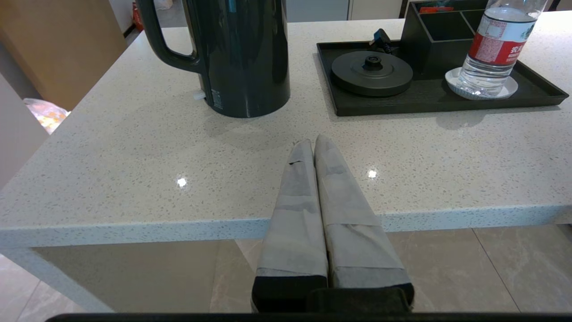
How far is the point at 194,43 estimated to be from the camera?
39.6cm

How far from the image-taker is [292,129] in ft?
1.406

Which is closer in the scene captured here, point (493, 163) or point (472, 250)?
point (493, 163)

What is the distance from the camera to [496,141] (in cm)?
39.6

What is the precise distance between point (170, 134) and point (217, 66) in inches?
4.80

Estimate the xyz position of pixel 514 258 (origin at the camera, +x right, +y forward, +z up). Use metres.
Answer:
(0.929, 1.164, -0.384)

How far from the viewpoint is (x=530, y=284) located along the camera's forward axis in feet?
3.579

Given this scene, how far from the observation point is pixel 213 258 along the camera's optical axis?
3.835 feet

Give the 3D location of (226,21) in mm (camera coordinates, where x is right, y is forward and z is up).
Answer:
(-75, 359, 177)

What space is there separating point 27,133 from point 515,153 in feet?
6.607

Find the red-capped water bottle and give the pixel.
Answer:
(495, 44)

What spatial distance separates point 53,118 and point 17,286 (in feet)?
3.357

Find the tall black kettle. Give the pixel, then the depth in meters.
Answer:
(243, 53), 0.388 meters

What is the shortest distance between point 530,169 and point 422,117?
0.149 m

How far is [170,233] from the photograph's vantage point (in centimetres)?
32.9

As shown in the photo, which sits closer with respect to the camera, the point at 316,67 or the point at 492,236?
the point at 316,67

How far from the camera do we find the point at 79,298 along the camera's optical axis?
45.3 cm

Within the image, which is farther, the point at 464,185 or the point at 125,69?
the point at 125,69

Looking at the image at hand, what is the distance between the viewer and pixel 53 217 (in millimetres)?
329

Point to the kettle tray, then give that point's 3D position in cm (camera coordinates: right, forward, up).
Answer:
(429, 105), at (21.7, 43.8, 8.9)
